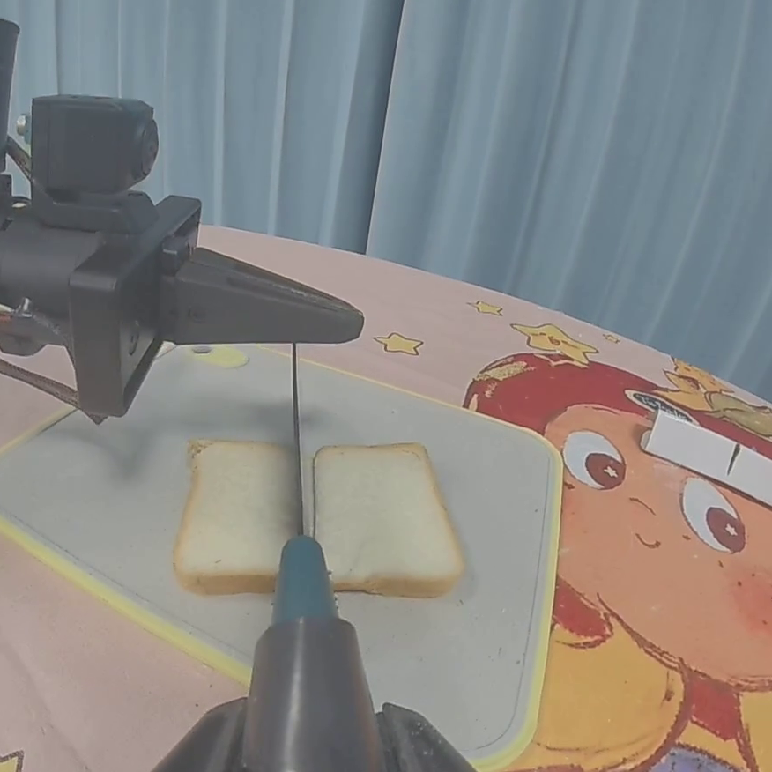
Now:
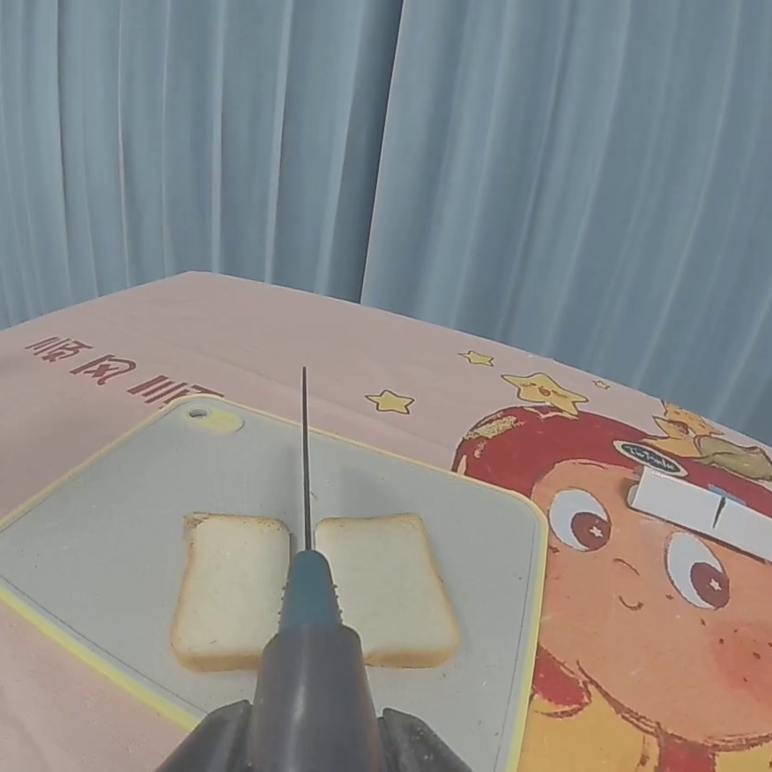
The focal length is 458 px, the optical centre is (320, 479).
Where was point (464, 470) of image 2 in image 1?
[476, 407]
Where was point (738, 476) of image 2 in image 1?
[750, 431]
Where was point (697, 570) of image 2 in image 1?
[713, 515]
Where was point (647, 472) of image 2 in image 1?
[660, 420]
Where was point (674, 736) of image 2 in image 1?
[698, 673]
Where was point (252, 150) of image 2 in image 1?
[255, 107]
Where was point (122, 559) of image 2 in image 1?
[123, 484]
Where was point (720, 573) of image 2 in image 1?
[735, 519]
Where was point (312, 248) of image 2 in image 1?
[316, 206]
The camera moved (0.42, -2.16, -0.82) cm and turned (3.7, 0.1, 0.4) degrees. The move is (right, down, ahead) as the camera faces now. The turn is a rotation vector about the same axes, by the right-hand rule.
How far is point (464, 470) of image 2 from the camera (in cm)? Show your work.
Same point in image 1: (476, 407)
Lens distortion: small
Corrected for the turn = (476, 407) rotated by (-3.7, -0.1, -0.4) degrees = (473, 436)
Disparity in y = 436 - 470 = -34 px
Pixels from centre = 436 - 479 = -43 px
Depth = (focal length × move down - pixels from centre × move ahead) / disparity = (458 × (-2.16) - (-43) × (-0.82)) / (-34) = (-989.28 - 35.26) / (-34) = -1024.54 / (-34) = 30.1 cm
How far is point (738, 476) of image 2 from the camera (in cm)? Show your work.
Same point in image 1: (750, 431)
Lens distortion: too large to triangulate
Depth ≈ 32.5 cm
